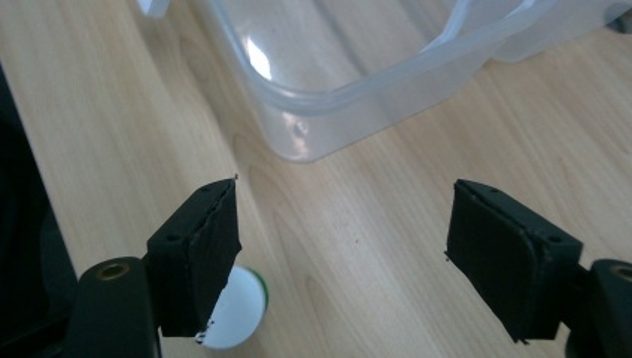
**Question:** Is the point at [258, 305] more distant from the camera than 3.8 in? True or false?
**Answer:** True

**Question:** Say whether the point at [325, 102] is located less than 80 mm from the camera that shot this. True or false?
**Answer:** False

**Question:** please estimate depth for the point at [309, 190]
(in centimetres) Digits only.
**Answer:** 23.8

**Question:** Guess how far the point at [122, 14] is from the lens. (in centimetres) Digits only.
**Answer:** 26.6

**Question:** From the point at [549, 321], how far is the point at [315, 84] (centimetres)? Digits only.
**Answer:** 22.7

